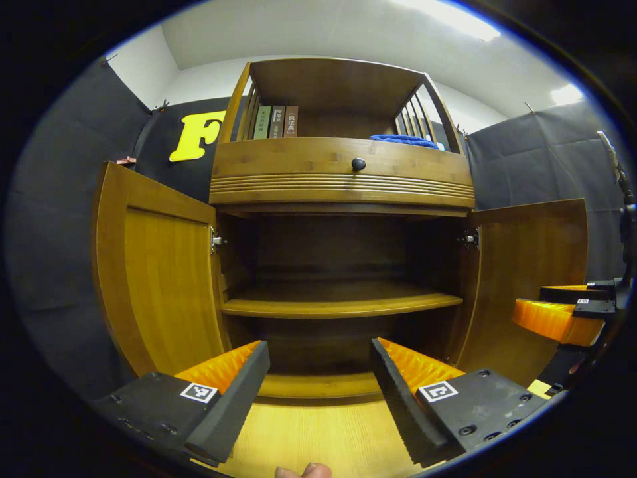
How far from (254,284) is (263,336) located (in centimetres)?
27.8

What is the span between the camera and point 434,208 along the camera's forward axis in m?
0.38

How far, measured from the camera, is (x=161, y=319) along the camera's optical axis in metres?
0.17

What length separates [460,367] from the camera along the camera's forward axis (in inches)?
12.86

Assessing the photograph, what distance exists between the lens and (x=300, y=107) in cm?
72.9

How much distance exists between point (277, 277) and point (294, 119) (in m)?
0.63

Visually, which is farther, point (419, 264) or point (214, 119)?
point (214, 119)

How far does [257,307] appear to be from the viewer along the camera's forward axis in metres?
0.41

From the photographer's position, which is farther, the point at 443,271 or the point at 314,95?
the point at 314,95

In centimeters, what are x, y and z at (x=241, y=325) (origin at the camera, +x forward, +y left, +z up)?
(51.3, 21.3, -27.0)

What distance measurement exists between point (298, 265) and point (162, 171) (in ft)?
2.59

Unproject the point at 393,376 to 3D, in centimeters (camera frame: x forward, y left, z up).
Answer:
(8.4, -3.9, -8.2)

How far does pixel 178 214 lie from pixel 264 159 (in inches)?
8.67

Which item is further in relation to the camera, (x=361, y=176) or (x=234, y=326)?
(x=234, y=326)

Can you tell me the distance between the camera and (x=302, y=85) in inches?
22.84

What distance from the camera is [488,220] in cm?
31.6

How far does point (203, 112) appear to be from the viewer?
0.78 m

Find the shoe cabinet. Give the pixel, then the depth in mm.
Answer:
(340,199), 378 mm
